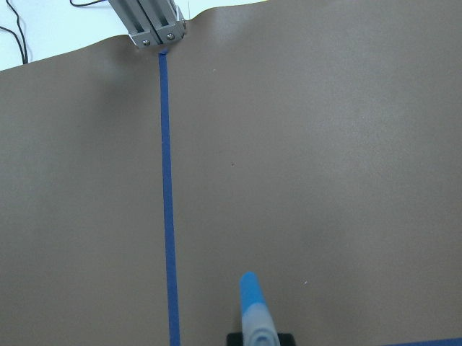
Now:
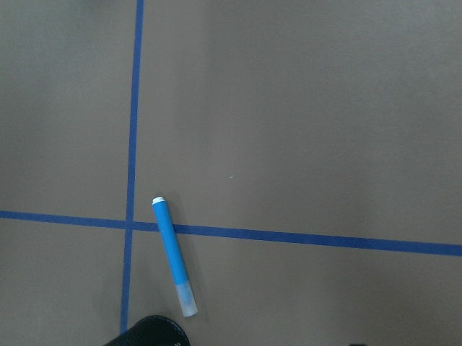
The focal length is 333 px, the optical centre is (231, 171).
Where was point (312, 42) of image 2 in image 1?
[361, 127]
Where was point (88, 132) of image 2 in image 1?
[111, 252]
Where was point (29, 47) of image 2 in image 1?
[34, 165]
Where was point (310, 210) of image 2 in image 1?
[415, 308]
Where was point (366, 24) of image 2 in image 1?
[410, 106]
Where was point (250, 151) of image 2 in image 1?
[322, 246]
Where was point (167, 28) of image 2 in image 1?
[200, 130]
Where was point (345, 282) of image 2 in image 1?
out of view
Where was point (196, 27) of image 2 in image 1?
[233, 125]
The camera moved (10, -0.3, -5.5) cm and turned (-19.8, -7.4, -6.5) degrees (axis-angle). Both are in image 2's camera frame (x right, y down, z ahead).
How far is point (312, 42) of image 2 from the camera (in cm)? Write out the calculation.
In image 1: (361, 127)
Lens distortion: small
Corrected for the turn = (361, 127) rotated by (19.8, 7.4, 6.5) degrees = (444, 13)
Parallax in x = 444 − 312 = 132 px
Pixels from centre = 444 − 231 = 213 px
Depth = (focal length × move right − pixels from centre × move ahead) ÷ parallax = (333 × 10 − 213 × (-5.5)) ÷ 132 = (3330 − (-1171.5)) ÷ 132 = 4501.5 ÷ 132 = 34.1 cm
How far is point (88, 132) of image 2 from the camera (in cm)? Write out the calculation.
In image 1: (111, 252)
Lens distortion: small
Corrected for the turn = (111, 252) rotated by (19.8, 7.4, 6.5) degrees = (158, 124)
Parallax in x = 158 − 88 = 70 px
Pixels from centre = 158 − 231 = -73 px
Depth = (focal length × move right − pixels from centre × move ahead) ÷ parallax = (333 × 10 − (-73) × (-5.5)) ÷ 70 = (3330 − 401.5) ÷ 70 = 2928.5 ÷ 70 = 41.8 cm
